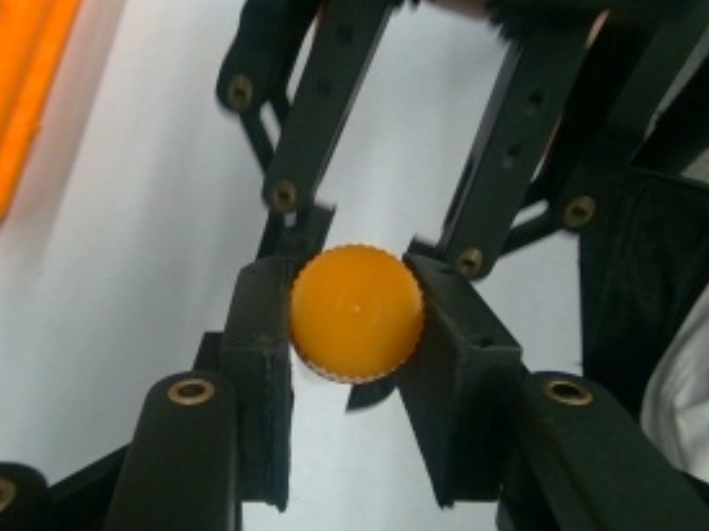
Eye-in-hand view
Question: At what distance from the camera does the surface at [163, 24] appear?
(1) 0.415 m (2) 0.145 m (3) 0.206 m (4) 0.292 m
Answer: (4) 0.292 m

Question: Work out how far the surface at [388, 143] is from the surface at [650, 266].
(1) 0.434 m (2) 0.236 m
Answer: (2) 0.236 m

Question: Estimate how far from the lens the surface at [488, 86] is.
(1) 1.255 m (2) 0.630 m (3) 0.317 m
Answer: (3) 0.317 m

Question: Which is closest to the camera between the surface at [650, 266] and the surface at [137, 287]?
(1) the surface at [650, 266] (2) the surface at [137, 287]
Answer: (2) the surface at [137, 287]

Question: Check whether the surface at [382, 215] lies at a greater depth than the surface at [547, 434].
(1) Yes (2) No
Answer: (1) Yes

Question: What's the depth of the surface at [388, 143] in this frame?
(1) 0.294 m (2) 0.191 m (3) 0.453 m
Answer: (1) 0.294 m

